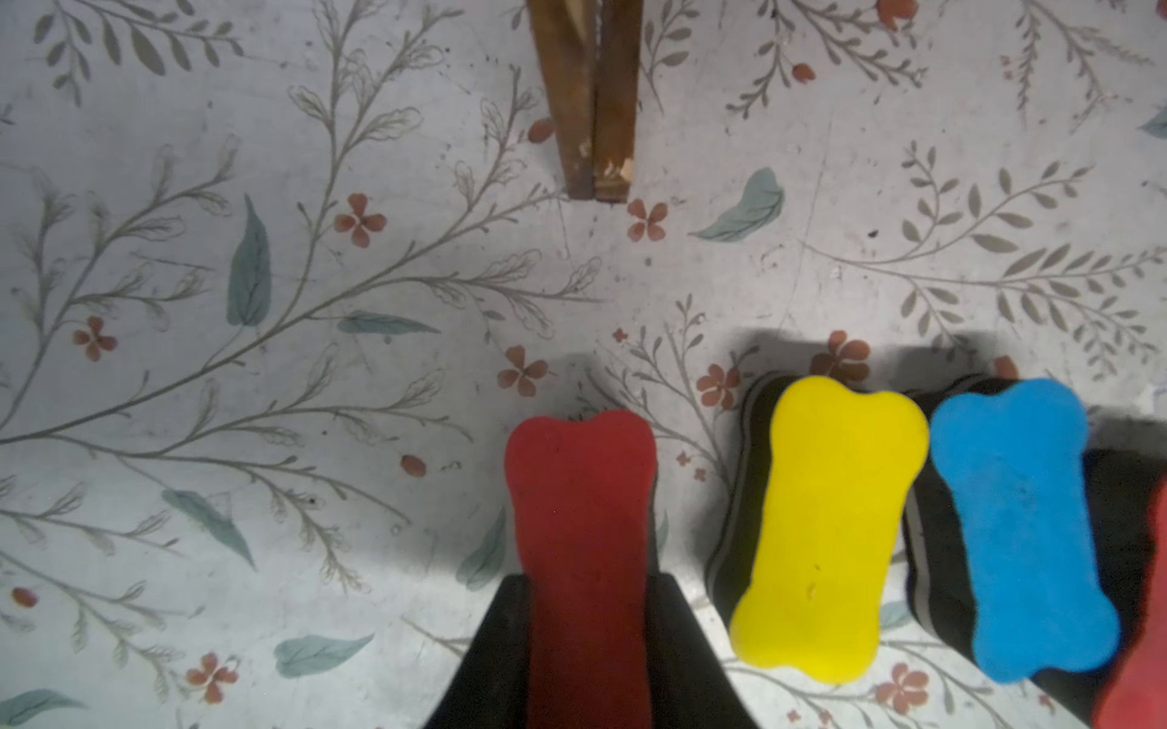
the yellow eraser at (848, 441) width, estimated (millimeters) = 33
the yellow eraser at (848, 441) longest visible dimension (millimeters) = 67
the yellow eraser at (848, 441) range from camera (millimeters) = 100
